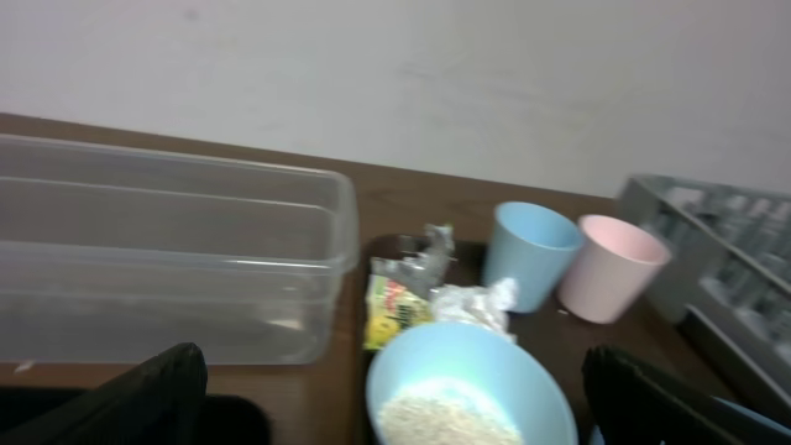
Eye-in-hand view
Is the gap between the fingertips and the pale pink cup at [622, 258] smaller than 70 cm?
Answer:
Yes
how far forward along the tool axis is the white tissue at [476, 304] relative to the finger tips
Answer:
20.0 cm
Operator check: the white tissue at [476, 304] left or right of TCP?
Answer:
Right
